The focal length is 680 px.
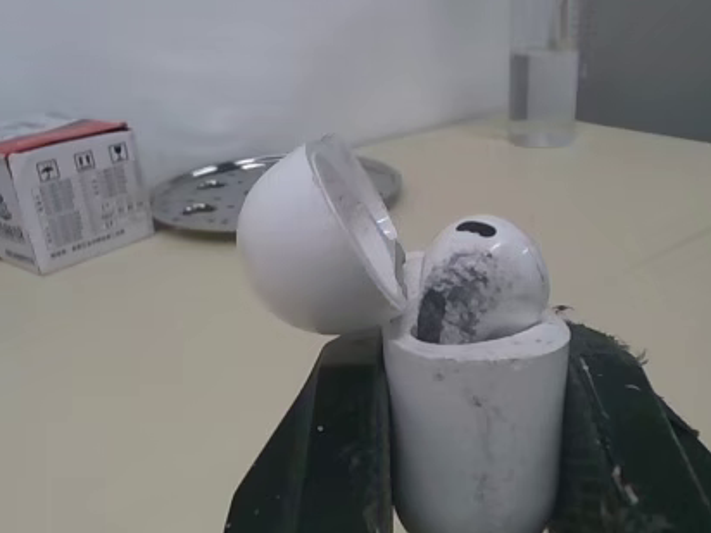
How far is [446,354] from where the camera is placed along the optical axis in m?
0.069

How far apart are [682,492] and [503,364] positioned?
0.020m

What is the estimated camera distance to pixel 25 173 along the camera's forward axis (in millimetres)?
501

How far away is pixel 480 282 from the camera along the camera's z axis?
72mm

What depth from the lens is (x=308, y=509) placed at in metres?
0.060

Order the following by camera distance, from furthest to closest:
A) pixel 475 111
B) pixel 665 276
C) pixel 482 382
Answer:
1. pixel 475 111
2. pixel 665 276
3. pixel 482 382

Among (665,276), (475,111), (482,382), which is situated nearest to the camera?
(482,382)

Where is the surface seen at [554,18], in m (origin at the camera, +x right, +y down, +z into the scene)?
(0.206, -0.257, 0.687)

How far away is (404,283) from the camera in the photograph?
3.04 inches

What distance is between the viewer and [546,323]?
0.075 metres

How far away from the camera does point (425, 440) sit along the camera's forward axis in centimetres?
7.2

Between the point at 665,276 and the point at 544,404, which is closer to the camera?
the point at 544,404

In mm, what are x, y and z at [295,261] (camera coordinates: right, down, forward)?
(-6, -1, 73)

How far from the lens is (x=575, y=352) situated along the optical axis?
0.075m

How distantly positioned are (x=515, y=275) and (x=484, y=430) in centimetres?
1.7

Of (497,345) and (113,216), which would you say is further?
(113,216)

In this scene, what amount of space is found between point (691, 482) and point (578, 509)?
0.47 inches

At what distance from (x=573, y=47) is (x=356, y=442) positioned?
0.725 meters

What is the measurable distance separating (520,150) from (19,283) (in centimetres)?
50.9

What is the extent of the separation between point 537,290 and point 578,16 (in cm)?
71.0

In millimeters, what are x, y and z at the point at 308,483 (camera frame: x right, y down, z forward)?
(-4, 20, 62)

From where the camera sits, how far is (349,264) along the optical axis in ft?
0.236
